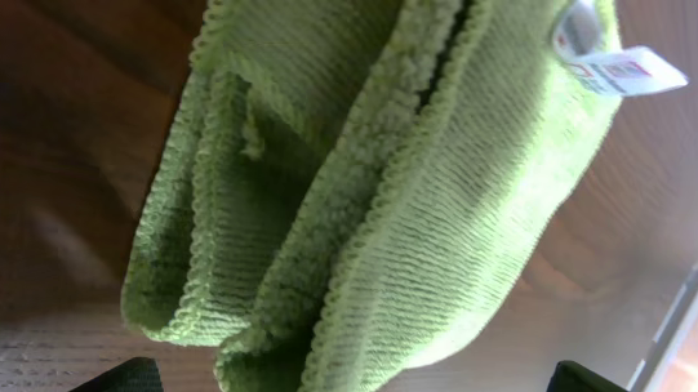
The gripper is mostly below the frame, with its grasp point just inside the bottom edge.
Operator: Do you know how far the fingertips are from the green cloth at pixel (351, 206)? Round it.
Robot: about 0.04 m
